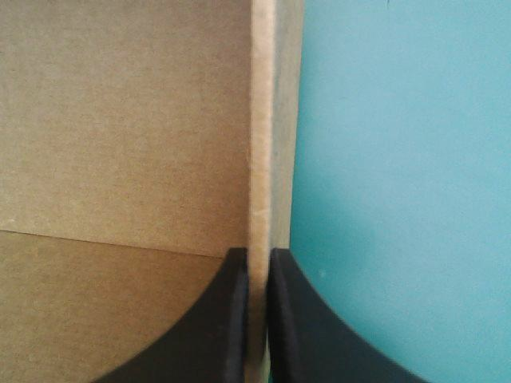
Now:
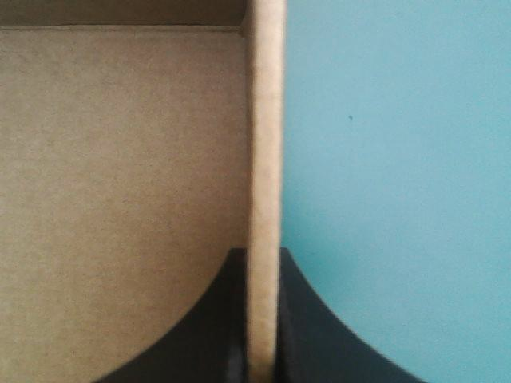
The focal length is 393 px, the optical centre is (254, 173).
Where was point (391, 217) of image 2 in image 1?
[423, 82]
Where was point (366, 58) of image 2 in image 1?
out of view
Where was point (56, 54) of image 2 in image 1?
out of view
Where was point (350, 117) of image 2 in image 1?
out of view
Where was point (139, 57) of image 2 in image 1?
out of view
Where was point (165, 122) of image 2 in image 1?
out of view
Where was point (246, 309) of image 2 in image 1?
on the gripper
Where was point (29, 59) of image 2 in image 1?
out of view
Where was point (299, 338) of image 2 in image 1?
on the gripper
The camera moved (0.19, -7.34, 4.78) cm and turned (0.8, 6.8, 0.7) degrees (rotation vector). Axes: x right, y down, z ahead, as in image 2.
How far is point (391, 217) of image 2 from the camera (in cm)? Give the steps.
Match in image 1: (423, 82)
Lens distortion: small
With the camera's turn undone = (423, 82) rotated by (-0.8, -6.8, -0.7) degrees = (369, 90)
Parallax in y = 90 − 217 = -127 px
Pixels from centre = 90 − 173 = -83 px
Depth = (focal length × move down − pixels from centre × move ahead) / parallax = (393 × (-7.34) − (-83) × 4.78) / (-127) = (-2884.62 − (-396.74)) / (-127) = -2487.88 / (-127) = 19.6 cm
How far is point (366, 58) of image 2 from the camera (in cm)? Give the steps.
Match in image 1: out of view, so can't triangulate
Depth by eye ≈ 20.1 cm
